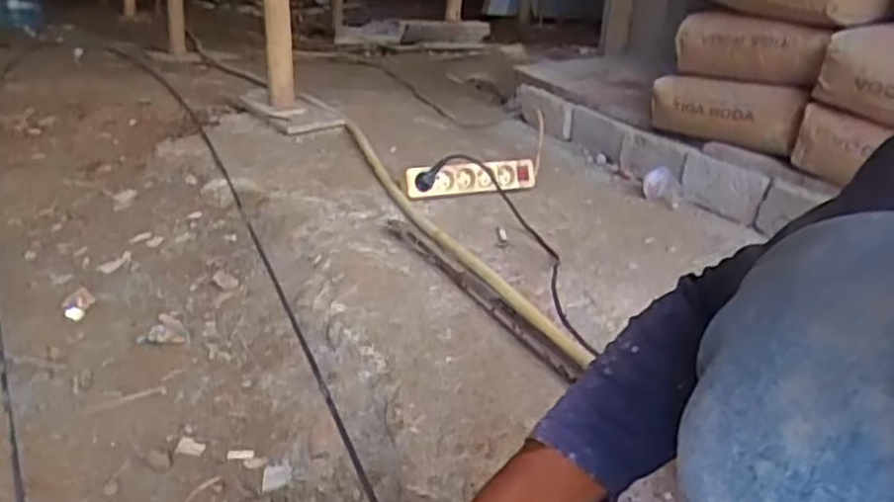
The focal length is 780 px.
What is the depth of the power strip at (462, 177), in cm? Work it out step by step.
Edges: (405, 184), (535, 171)
True span ~ 25.6 cm
Apparent span = sqrt((535 - 405)**2 + (184 - 171)**2) = 131 px
Distance = focal length * true span / apparent span = 780 * 25.6 / 131 = 152.4 cm
